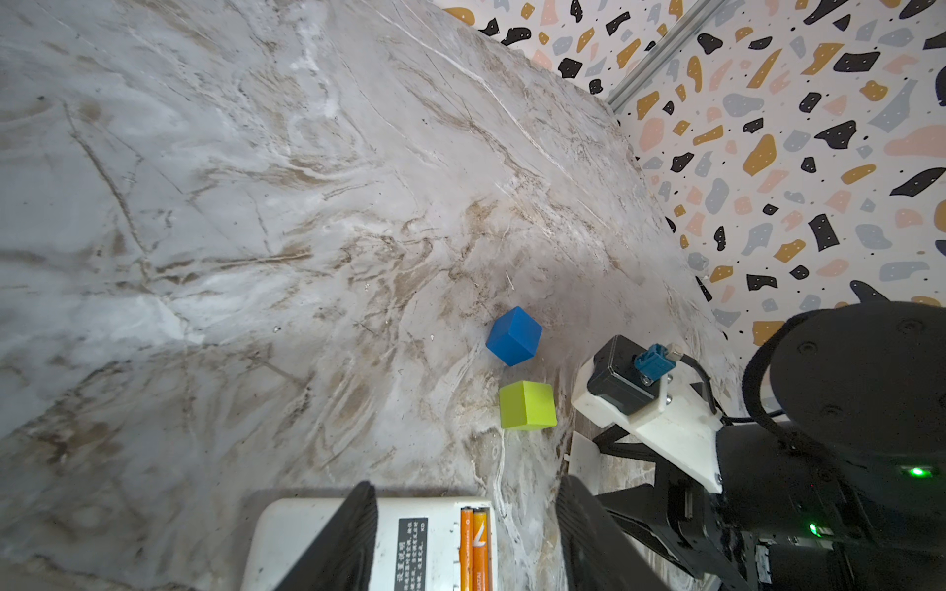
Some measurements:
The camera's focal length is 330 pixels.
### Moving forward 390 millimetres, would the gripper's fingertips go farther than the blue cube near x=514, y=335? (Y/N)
Y

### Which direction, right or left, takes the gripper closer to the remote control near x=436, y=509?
Left

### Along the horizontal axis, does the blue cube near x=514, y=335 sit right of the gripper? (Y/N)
Y

